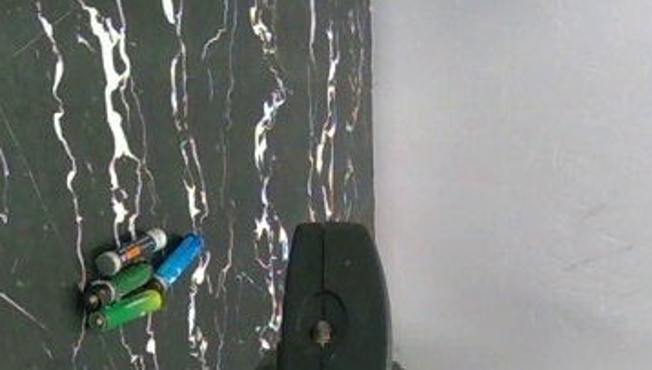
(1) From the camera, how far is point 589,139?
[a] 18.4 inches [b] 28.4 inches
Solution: [b]
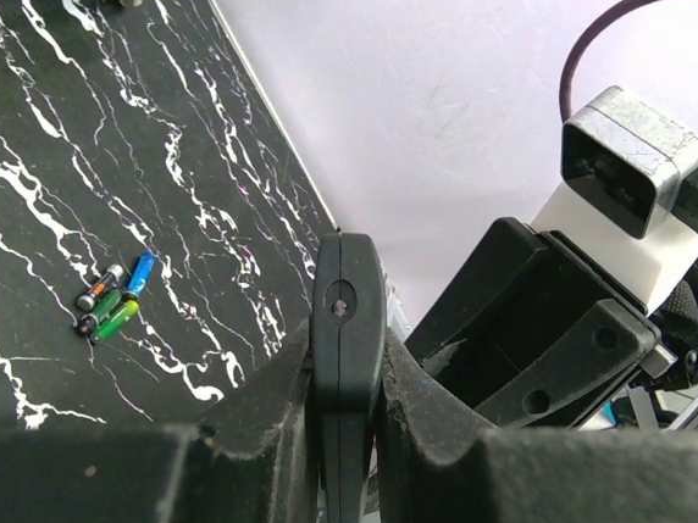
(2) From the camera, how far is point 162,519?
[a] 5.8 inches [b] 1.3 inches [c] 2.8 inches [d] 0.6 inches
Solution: [b]
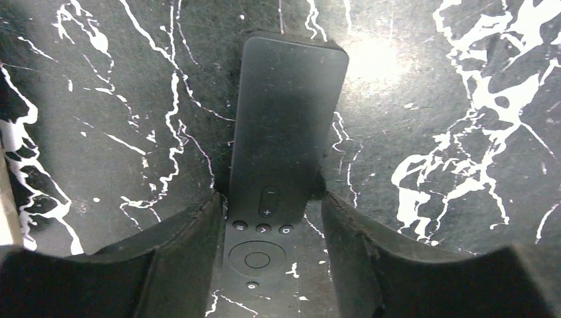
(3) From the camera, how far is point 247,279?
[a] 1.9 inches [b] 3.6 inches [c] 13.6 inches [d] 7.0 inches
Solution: [d]
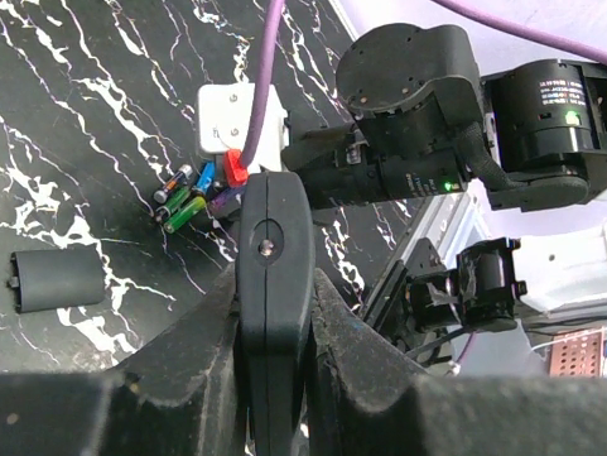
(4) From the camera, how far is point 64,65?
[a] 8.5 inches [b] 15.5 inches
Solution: [b]
